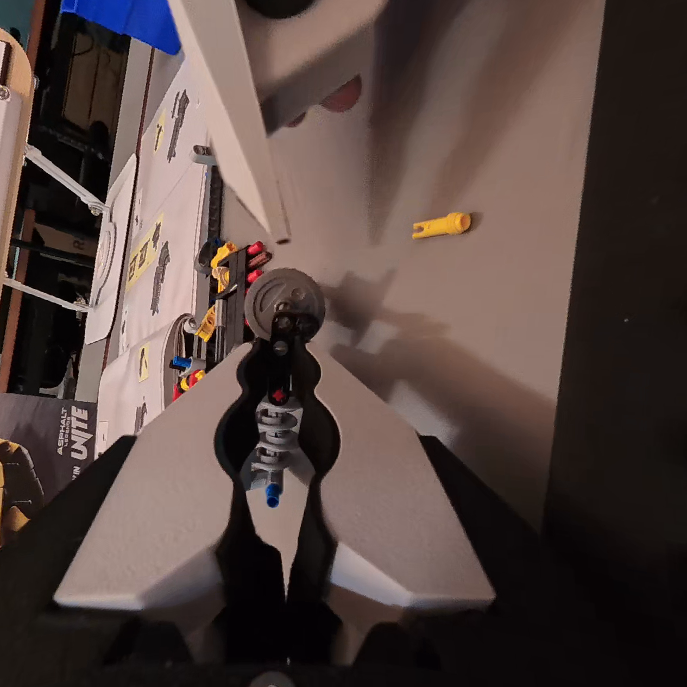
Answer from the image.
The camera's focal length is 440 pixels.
Is the point at <41, 192> or is the point at <307, 338> the farther one from the camera? Reply in plain English. Measured from the camera, the farther of the point at <41, 192> and the point at <307, 338> is the point at <41, 192>.
Please determine how far apart the point at <232, 17> and the point at <41, 192> are. Reply in plain English. Measured in 3D, the distance from the point at <232, 17> to the point at <41, 192> is 206.3 cm.
From the point at <390, 584>, how far is the point at <143, 375>? Reply in plain English. The Euclidean distance from the point at <390, 584> to the point at <143, 375> measures 29.3 cm.
i need the depth for the point at <257, 100>
Reply in plain English. The distance from the camera to the point at <257, 100> comes out to 12.6 cm.
I want to know how far the point at <143, 375> is from the camera. Reply in plain English. The depth of the point at <143, 375> is 30.9 cm.
what is distance between the point at <257, 100> and the point at <307, 338>
Reply in plain English. The distance from the point at <257, 100> to the point at <307, 338> is 6.8 cm.
distance from camera to the point at <251, 411>? Reply in plain English. The range from the camera to the point at <251, 411> is 10.6 cm.
Camera-wise, the point at <232, 17> or the point at <390, 584>, which is closer? Reply in plain English. The point at <232, 17> and the point at <390, 584> differ in depth, and the closer of them is the point at <390, 584>.
